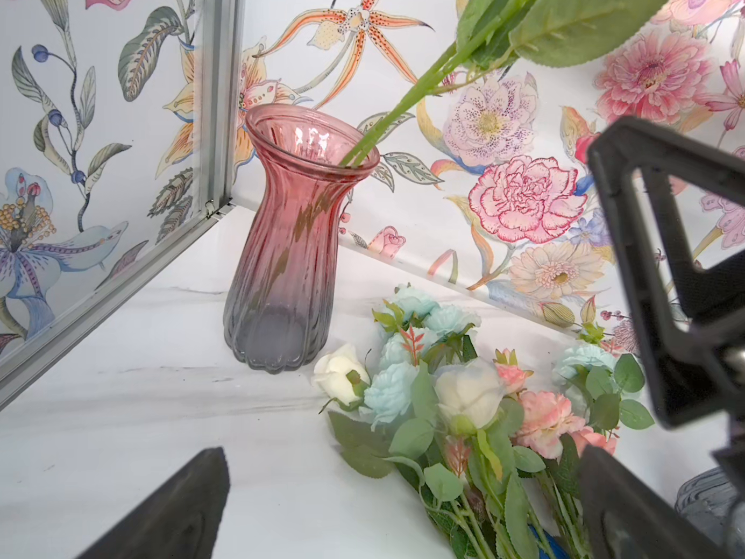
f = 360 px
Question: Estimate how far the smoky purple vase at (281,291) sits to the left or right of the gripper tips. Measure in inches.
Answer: Close to 4.2 inches to the left.

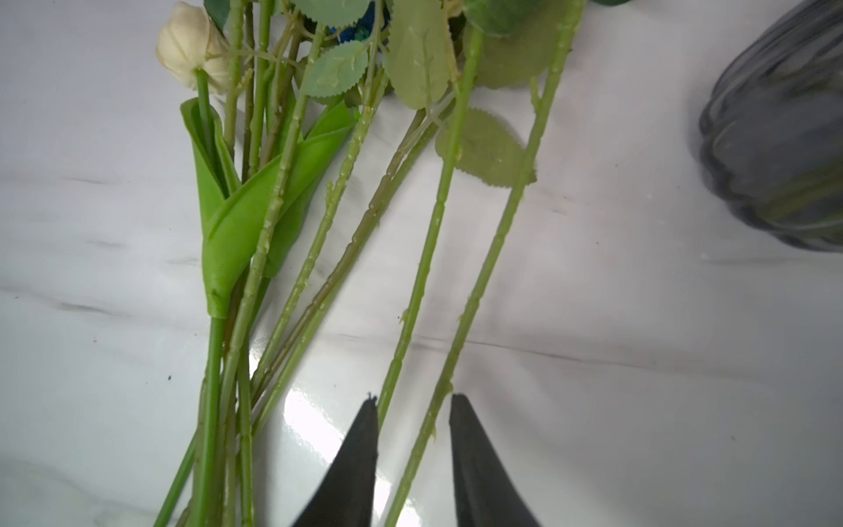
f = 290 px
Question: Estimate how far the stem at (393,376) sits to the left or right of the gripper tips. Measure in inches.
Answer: Close to 0.4 inches to the left.

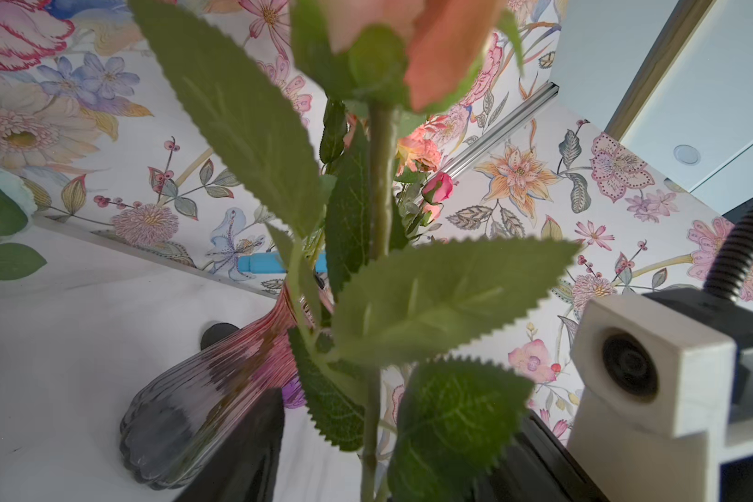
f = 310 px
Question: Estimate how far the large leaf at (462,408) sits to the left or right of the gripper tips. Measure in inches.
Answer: Close to 0.7 inches to the right.

